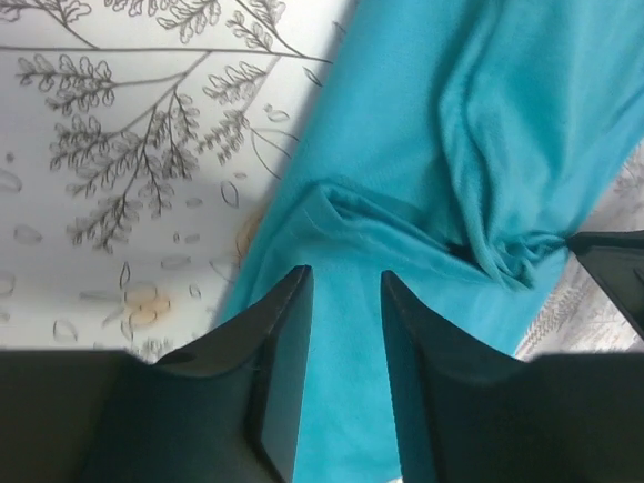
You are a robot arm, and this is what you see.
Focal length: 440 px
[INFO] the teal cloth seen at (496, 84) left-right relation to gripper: right
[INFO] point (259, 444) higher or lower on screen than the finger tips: lower
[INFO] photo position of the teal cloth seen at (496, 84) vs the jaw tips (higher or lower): higher
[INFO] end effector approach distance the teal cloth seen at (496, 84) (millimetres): 76
